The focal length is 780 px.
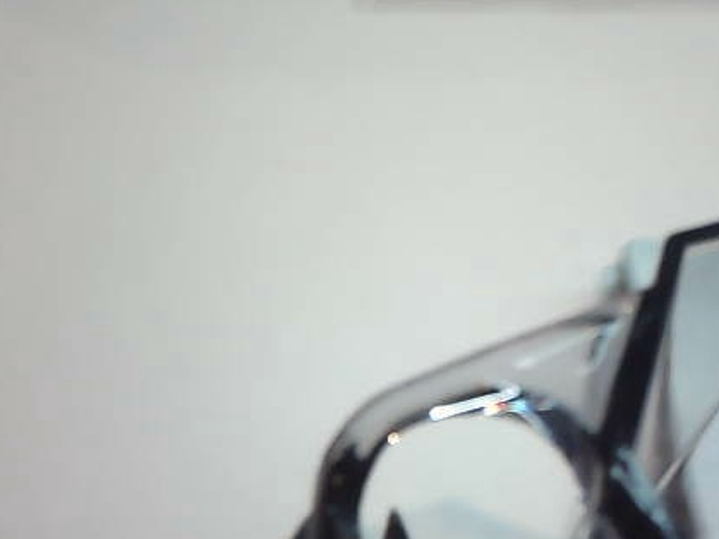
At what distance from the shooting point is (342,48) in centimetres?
44.9

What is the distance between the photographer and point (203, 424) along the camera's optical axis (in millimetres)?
284

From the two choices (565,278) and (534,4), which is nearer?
(565,278)

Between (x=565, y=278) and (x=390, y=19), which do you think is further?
(x=390, y=19)

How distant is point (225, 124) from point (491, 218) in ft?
0.48

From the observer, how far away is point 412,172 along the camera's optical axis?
1.224 feet

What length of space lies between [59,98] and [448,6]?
0.23 metres

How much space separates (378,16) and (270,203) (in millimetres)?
177

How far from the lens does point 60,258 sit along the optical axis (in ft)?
1.12

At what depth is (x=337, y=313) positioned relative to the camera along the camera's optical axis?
0.32 metres

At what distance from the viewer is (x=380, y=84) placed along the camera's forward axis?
0.42m

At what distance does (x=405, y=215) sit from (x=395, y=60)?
0.422 ft

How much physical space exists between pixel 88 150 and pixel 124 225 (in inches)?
2.35

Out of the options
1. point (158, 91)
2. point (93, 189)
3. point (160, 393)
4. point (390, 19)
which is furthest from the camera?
point (390, 19)

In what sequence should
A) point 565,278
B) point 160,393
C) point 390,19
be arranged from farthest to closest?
point 390,19, point 565,278, point 160,393

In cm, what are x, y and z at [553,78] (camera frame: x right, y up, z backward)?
(10.9, 10.8, -42.7)

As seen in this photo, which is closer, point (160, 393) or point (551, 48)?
point (160, 393)

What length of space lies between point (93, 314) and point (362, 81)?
0.635ft

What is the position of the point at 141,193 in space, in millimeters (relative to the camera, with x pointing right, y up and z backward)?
(-100, 35, -368)

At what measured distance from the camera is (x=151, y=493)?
267 millimetres

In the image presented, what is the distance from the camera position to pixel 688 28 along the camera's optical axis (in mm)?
460

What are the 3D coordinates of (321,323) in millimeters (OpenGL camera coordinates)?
(-15, -21, -312)

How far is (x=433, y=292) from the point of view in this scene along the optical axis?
0.32 metres
